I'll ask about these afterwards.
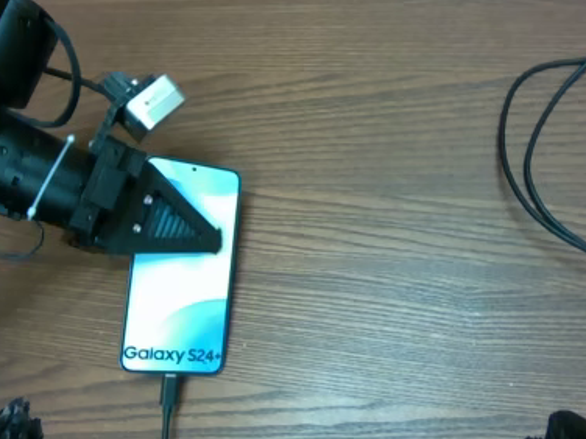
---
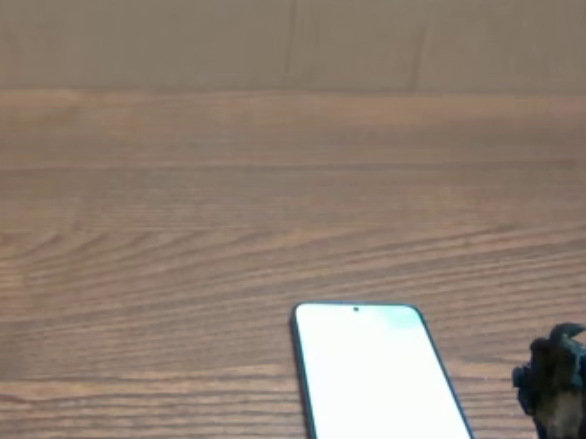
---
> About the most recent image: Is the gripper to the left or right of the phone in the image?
left
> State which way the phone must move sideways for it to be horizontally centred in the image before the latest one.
right
